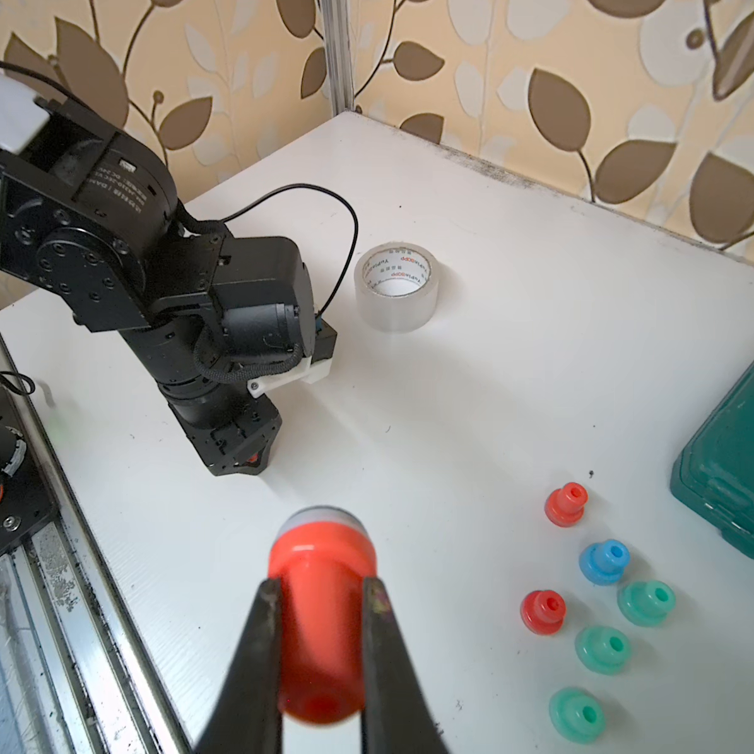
If each object's y is its pixel distance from the top edge of the image, which is farther from zero, the tape roll near x=397, y=274 or the red cap near x=565, y=503? the red cap
If I'm looking into the lens and want the red cap near x=565, y=503 moved next to the tape roll near x=397, y=274, do I move it to my left or right? right
If the camera had to dodge the red cap near x=565, y=503, which way should it dodge, right or left? left
